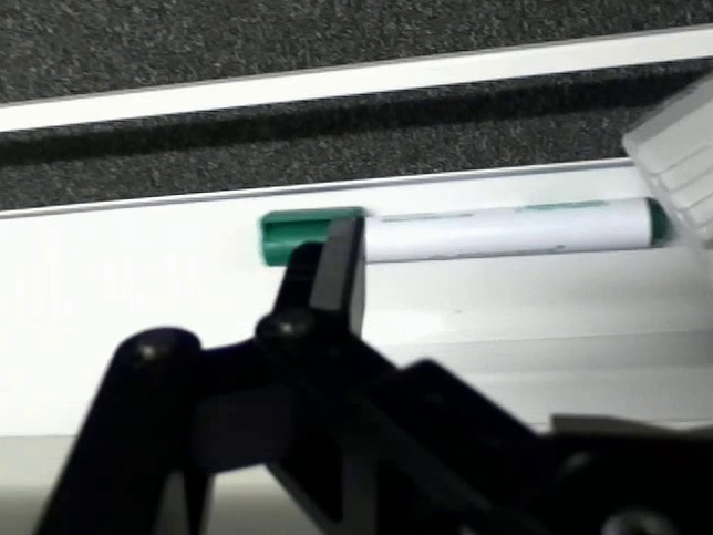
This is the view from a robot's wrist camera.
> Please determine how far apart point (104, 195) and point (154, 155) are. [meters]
0.102
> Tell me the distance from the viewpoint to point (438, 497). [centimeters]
8.7
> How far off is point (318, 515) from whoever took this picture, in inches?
4.5
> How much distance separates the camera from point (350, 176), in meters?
1.083
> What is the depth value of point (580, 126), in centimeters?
98.9
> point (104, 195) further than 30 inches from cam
Yes.
